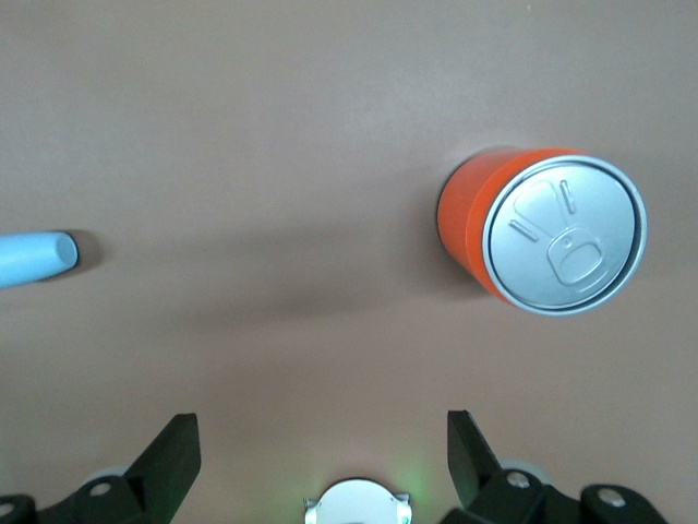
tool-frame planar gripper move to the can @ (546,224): 20.8cm right, 6.9cm up.
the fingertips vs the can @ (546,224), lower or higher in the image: Lower.
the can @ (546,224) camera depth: 41.9cm.
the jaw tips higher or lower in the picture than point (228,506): Higher.
